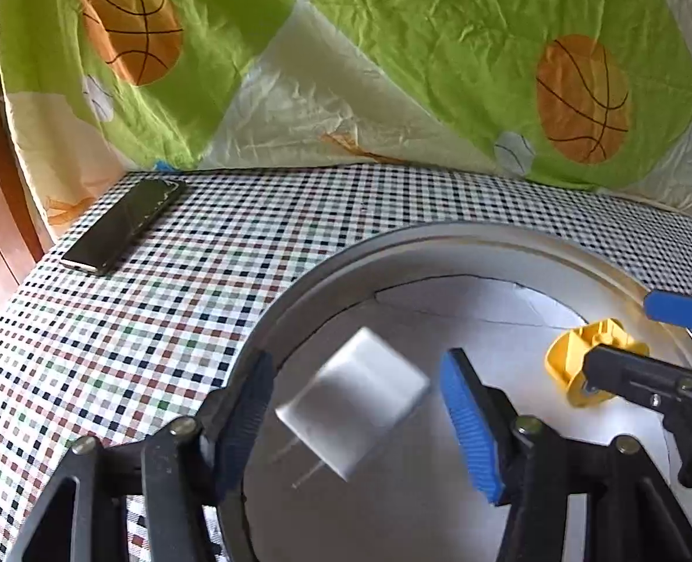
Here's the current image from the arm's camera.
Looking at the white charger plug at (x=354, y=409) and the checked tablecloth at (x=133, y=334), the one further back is the checked tablecloth.
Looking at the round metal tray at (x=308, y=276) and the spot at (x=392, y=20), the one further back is the spot at (x=392, y=20).
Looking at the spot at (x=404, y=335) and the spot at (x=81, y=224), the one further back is the spot at (x=81, y=224).
